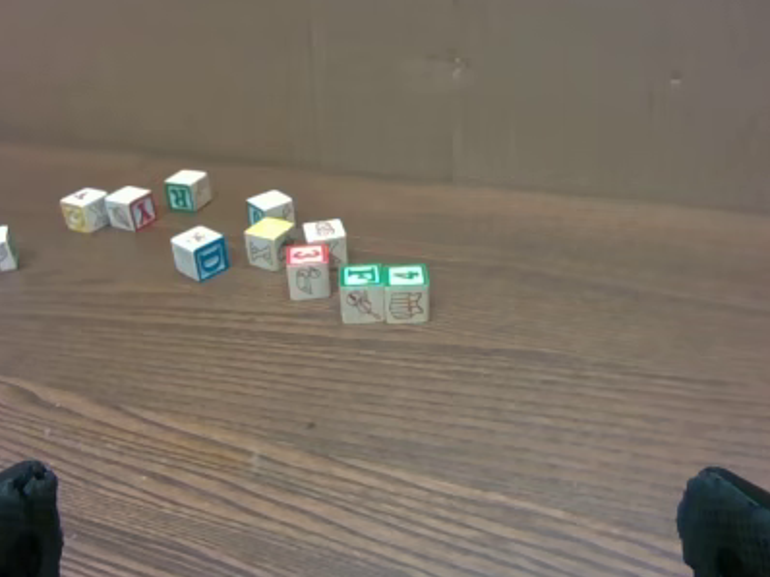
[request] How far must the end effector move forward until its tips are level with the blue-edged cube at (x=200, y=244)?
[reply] 0.375 m
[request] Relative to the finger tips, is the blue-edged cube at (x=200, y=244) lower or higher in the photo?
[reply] higher
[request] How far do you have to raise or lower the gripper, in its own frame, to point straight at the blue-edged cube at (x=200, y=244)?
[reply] 0.114 m down
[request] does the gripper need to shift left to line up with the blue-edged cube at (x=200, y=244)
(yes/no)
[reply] yes
